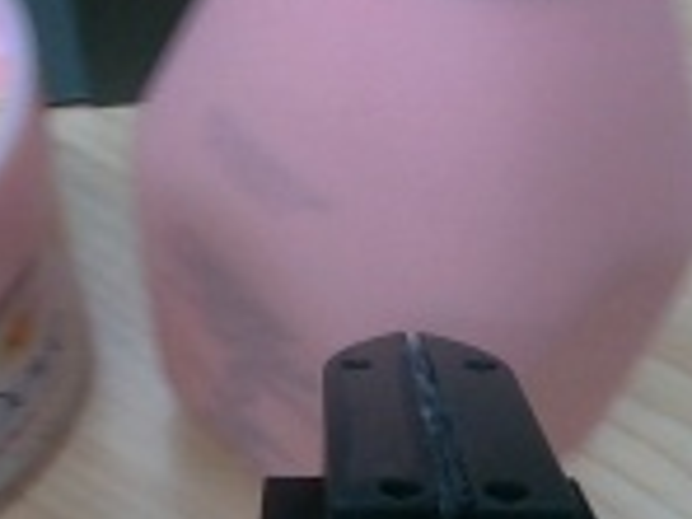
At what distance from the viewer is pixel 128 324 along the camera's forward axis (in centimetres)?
20.6

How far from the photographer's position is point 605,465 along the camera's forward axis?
193 mm

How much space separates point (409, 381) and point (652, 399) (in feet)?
0.386

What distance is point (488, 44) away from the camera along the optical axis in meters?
0.127

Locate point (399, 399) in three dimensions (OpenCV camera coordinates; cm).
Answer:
(0.5, 1.3, 9.6)

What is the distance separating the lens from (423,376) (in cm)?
10.3

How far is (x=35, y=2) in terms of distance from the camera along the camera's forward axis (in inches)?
10.50

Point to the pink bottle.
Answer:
(432, 170)

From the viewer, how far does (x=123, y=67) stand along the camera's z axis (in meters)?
0.239

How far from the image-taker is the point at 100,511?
180 millimetres

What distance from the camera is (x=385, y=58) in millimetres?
128

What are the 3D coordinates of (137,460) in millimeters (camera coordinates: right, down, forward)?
(-39, 38, 187)
